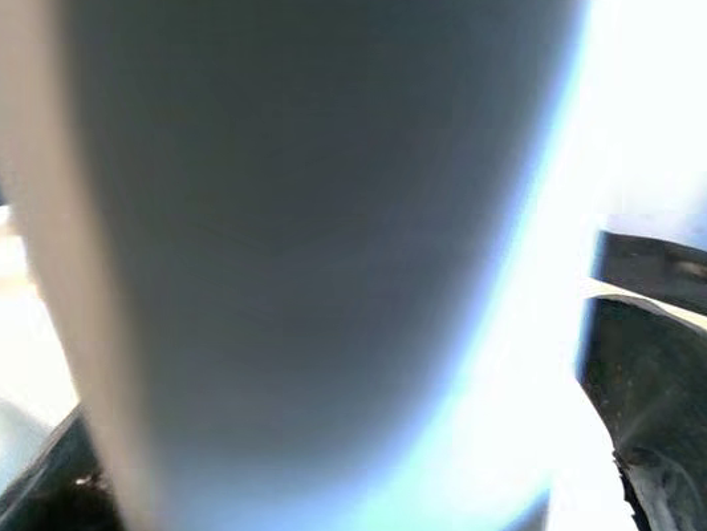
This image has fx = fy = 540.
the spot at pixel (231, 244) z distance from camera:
2.5 inches.
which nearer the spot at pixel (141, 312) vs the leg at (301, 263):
The leg at (301, 263).
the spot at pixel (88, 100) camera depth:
3.7 inches.
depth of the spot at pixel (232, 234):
2.5 inches.
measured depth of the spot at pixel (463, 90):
2.7 inches.
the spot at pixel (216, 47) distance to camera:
2.5 inches.
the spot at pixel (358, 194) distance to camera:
2.4 inches.
